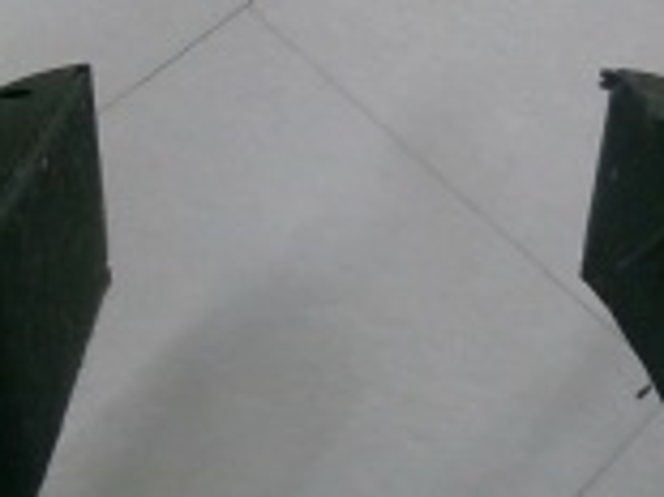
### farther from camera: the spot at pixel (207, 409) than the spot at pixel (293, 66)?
No.

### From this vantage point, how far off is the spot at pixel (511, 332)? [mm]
138 mm.

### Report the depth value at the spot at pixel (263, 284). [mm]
140 mm.

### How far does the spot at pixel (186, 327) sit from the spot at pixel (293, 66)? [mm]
49 mm.

